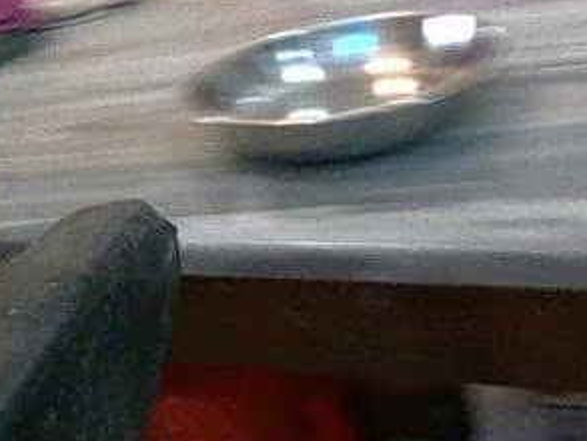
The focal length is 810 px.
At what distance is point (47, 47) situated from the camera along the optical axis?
704 millimetres

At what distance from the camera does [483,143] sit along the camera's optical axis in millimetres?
344

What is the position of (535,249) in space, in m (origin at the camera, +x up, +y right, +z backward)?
(-0.010, 0.081, -0.265)

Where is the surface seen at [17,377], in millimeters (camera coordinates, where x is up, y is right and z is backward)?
(-12, -21, -66)

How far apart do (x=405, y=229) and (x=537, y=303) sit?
0.179 ft

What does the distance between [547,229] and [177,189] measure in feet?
0.560

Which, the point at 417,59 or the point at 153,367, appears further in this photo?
the point at 417,59

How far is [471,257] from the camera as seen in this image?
276 millimetres

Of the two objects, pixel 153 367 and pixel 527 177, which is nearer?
pixel 153 367

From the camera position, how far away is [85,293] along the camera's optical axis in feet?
0.251

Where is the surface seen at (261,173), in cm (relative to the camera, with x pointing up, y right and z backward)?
(2.1, -1.3, -36.4)

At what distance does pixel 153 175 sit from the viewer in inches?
15.40

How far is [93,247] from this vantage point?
85mm

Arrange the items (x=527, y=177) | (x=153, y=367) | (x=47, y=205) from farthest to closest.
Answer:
1. (x=47, y=205)
2. (x=527, y=177)
3. (x=153, y=367)

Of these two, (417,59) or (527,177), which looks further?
(417,59)

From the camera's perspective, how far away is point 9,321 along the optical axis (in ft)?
0.238

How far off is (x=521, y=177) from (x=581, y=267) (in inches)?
2.43

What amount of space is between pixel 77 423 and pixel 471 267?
0.721 ft

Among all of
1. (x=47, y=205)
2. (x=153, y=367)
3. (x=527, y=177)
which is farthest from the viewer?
(x=47, y=205)

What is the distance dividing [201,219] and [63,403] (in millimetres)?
269

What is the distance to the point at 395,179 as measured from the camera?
33.3cm

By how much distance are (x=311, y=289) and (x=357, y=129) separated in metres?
0.070

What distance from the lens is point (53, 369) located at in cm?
6.8
